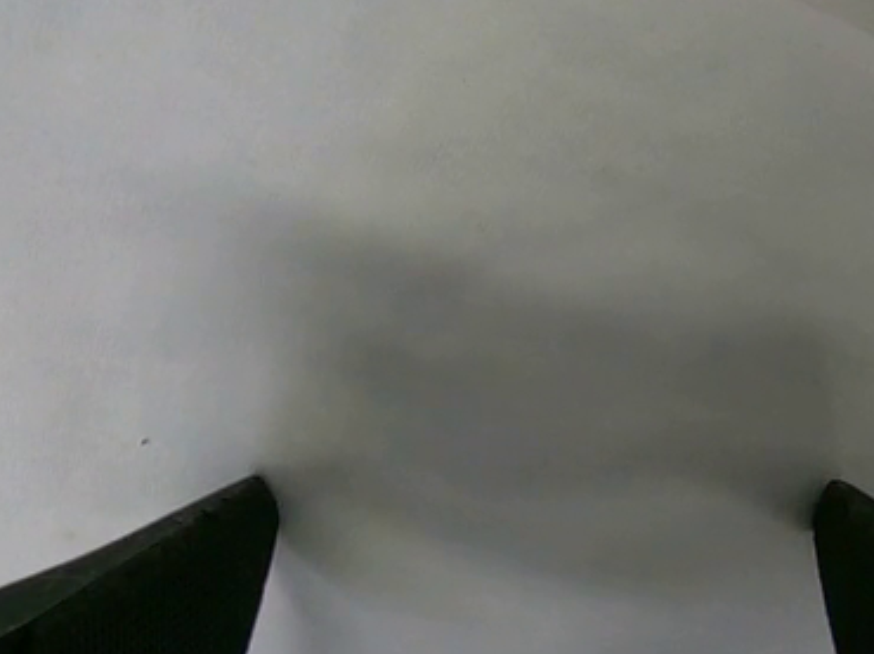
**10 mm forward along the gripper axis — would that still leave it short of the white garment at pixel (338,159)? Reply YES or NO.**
YES

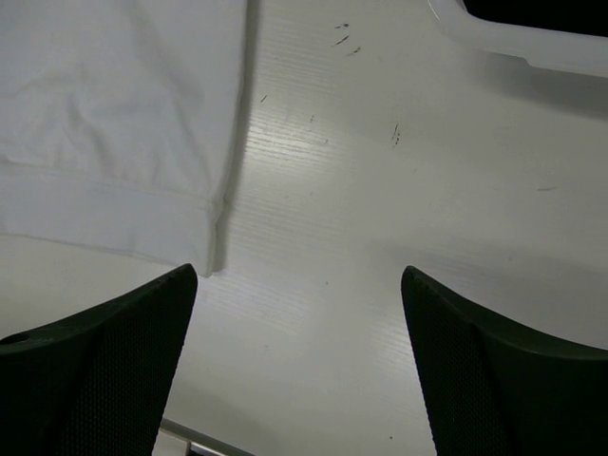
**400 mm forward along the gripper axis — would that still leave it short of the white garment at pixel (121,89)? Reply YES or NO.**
NO

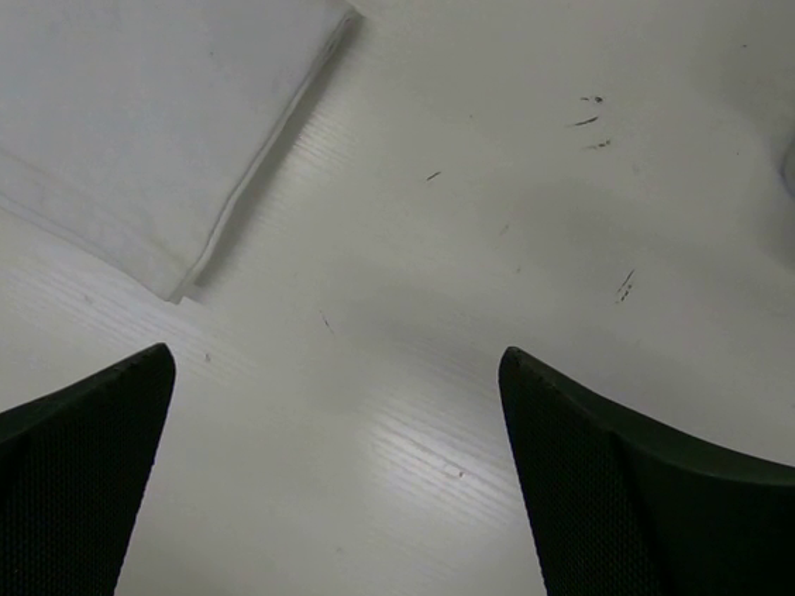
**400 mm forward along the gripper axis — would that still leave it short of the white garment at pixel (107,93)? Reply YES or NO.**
NO

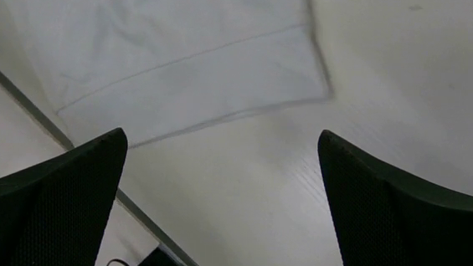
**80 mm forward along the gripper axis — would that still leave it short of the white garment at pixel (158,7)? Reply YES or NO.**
YES

